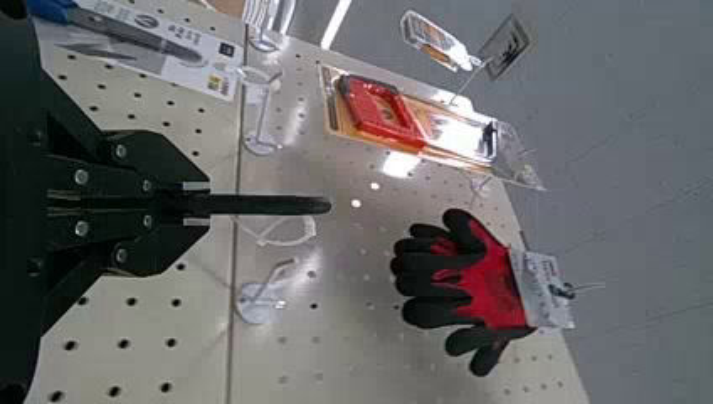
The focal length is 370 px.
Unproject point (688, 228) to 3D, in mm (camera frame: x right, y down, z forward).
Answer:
(807, 58, 880)

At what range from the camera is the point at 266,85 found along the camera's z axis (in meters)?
0.320

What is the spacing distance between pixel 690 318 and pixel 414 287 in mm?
914

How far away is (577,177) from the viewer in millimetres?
1246

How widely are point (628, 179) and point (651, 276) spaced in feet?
1.027

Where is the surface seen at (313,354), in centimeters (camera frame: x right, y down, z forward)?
(-3.6, 12.3, 29.6)

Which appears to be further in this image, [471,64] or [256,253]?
[471,64]

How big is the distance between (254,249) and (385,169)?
0.686ft

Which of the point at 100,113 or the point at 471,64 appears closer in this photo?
the point at 100,113

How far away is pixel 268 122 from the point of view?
1.349 feet

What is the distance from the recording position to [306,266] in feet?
1.105

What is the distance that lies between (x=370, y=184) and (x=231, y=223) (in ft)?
0.572

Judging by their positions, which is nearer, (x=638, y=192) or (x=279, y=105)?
(x=279, y=105)

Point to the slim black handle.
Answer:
(253,204)

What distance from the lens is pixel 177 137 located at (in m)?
0.345

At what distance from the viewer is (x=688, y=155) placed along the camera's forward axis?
0.951m

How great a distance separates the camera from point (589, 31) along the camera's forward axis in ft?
4.800

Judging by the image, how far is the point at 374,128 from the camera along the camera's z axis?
33.4 centimetres
